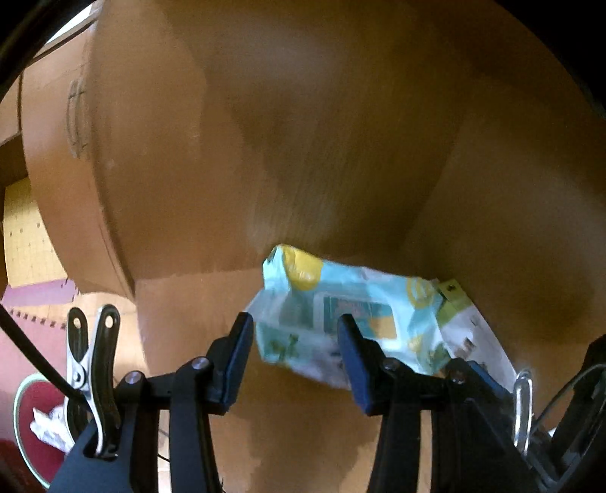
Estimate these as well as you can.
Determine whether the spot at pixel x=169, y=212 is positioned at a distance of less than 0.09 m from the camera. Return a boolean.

False

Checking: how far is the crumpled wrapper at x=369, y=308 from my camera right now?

0.229 m

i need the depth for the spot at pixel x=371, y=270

0.263 m

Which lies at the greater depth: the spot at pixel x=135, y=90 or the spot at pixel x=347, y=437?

The spot at pixel x=347, y=437

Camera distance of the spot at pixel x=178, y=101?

0.116 m

